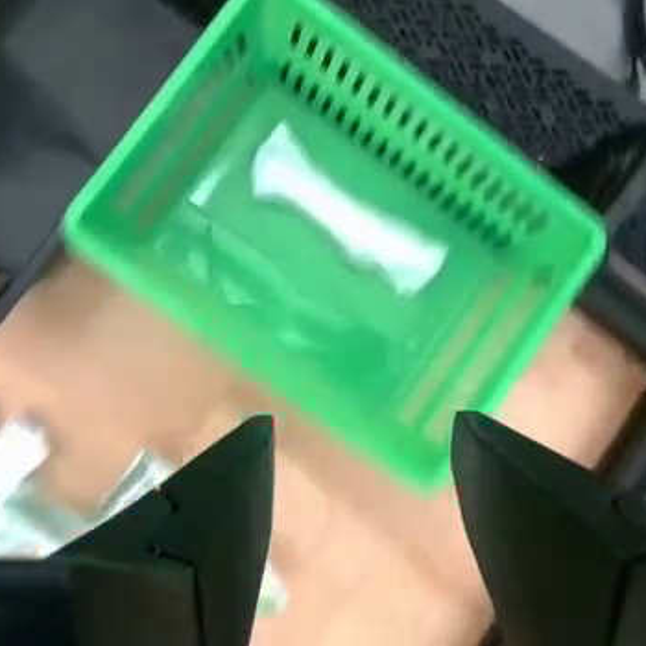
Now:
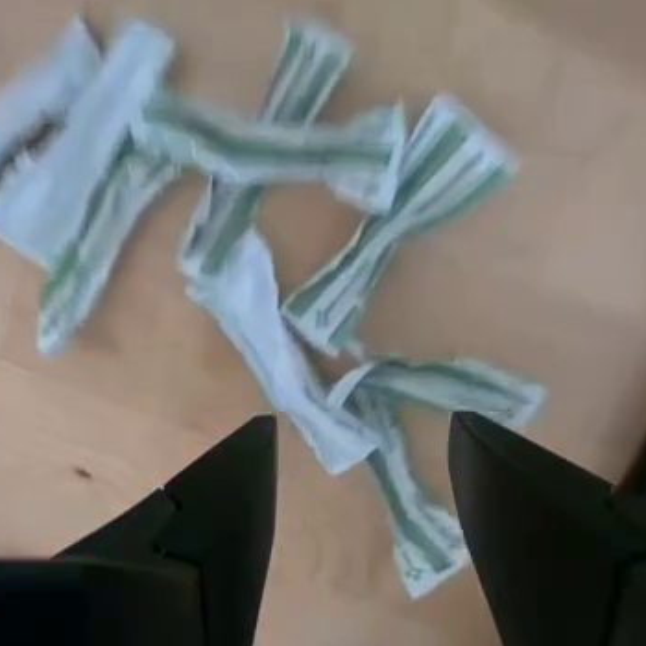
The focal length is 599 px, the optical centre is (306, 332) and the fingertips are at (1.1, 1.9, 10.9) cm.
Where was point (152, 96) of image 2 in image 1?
[17, 488]
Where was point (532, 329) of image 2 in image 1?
out of view
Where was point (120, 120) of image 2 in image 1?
out of view
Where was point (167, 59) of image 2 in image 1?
[35, 465]
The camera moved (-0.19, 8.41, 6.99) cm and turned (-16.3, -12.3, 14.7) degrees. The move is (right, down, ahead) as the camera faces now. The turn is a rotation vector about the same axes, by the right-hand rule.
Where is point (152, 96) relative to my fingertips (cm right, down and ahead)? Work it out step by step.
Match in image 1: (17, 488)
Lens distortion: small
Corrected for the turn = (17, 488) rotated by (16.3, 12.3, -14.7) degrees = (193, 356)
Disparity in y = 356 - 96 = 260 px
Pixels from centre = 356 - 332 = 24 px
Depth = (focal length · move down - pixels from centre · move ahead) / disparity = (599 · 8.41 - 24 · 6.99) / 260 = (5037.59 - 167.76) / 260 = 4869.83 / 260 = 18.7 cm
Right of the camera = (x - centre x) · depth / focal length = (152 - 306) · 18.7 / 599 = -4.8 cm
Down from the camera = (y - centre y) · depth / focal length = (96 - 332) · 18.7 / 599 = -7.4 cm
Offset = (right, down, depth) - fingertips = (-4.8, -7.4, 18.7) - (1.1, 1.9, 10.9) = (-5.9, -9.3, 7.8) cm
Between the fingers? no
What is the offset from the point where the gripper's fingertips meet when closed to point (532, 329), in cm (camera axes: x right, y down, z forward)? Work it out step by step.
Match in image 1: out of view, so can't triangulate
Estimated depth ≈ 20.5 cm
Right of the camera = (x - centre x) · depth / focal length = (532 - 306) · 20.5 / 599 = 7.7 cm
Down from the camera = (y - centre y) · depth / focal length = (329 - 332) · 20.5 / 599 = -0.1 cm
Offset = (right, down, depth) - fingertips = (7.7, -0.1, 20.5) - (1.1, 1.9, 10.9) = (6.6, -2.0, 9.6) cm
Between the fingers? no
